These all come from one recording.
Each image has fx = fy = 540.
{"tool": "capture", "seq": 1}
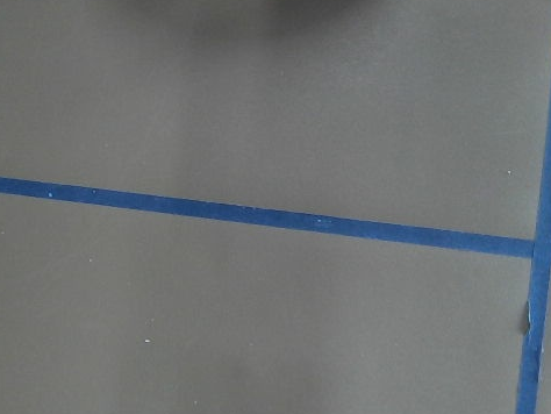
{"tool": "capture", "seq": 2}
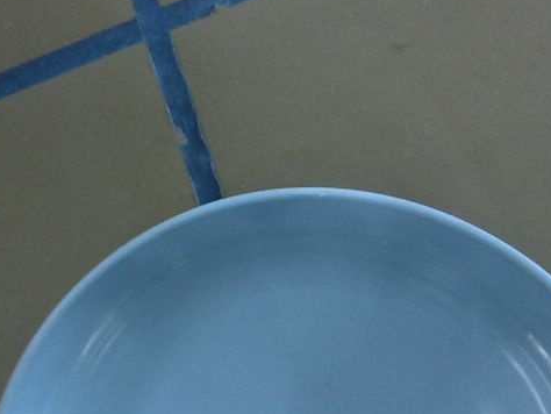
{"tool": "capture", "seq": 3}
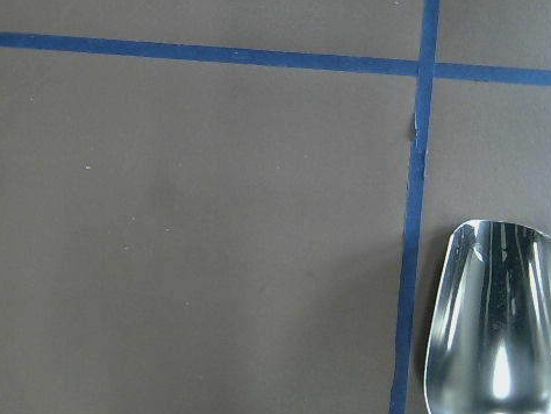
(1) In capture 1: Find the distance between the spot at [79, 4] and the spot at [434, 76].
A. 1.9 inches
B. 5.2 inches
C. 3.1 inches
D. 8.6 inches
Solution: D
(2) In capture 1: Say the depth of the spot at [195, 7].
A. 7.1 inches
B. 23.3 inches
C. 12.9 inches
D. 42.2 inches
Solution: C
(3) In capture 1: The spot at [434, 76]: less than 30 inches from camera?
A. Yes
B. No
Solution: A
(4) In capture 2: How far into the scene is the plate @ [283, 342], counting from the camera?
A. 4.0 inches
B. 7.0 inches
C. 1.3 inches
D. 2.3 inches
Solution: B
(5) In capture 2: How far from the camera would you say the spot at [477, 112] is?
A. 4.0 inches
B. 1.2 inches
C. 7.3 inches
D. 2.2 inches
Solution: C
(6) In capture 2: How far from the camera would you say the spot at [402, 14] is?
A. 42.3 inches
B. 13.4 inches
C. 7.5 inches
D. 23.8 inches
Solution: C
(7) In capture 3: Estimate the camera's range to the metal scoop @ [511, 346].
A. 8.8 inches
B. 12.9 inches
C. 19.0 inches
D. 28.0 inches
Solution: B
